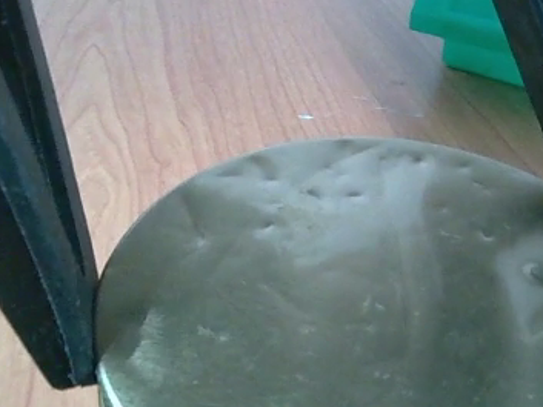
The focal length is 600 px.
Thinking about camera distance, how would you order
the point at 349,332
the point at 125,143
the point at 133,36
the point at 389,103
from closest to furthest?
the point at 349,332 < the point at 125,143 < the point at 389,103 < the point at 133,36

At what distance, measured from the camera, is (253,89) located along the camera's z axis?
0.28m

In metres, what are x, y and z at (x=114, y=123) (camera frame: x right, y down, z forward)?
(-0.063, -0.032, 0.258)

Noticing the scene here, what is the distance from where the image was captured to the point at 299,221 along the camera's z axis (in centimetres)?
9.7

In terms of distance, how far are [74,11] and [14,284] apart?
329mm

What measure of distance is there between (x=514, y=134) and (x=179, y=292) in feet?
0.67

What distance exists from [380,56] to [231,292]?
25.3cm

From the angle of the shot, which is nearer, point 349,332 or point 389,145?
point 349,332

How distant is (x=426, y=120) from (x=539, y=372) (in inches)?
7.84

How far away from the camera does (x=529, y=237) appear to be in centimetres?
9.2

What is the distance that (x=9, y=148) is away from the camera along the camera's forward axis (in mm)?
65

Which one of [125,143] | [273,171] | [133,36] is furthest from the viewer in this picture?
[133,36]

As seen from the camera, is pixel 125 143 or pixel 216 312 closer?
pixel 216 312

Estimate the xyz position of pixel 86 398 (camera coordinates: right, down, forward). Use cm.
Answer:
(-4.5, 4.8, 14.9)

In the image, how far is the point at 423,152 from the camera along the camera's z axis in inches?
4.37

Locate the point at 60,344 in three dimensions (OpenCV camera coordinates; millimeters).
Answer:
(-24, 17, 72)

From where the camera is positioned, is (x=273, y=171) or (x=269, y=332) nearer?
(x=269, y=332)

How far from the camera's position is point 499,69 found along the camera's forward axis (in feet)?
0.92

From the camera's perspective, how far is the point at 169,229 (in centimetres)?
9.5

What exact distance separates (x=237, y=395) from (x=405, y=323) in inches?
0.96

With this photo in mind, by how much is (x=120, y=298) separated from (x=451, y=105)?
8.61 inches

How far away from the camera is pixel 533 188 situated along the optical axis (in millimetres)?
102

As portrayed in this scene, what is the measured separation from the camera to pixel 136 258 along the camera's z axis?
0.09 metres
